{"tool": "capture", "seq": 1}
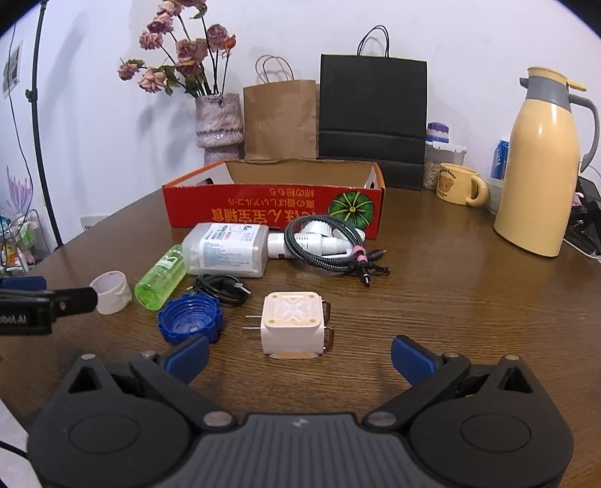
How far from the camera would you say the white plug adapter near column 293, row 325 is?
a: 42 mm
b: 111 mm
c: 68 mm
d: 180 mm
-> d
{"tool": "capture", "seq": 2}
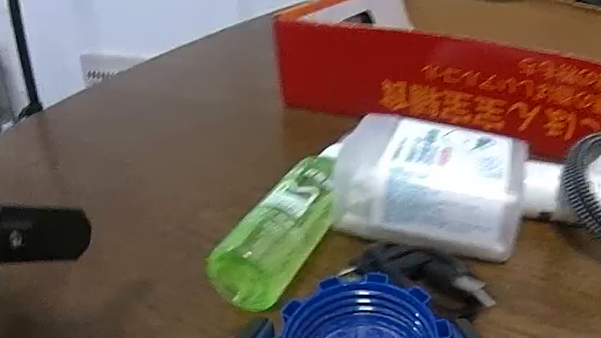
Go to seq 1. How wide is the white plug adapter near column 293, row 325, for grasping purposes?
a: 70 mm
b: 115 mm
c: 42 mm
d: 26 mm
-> c
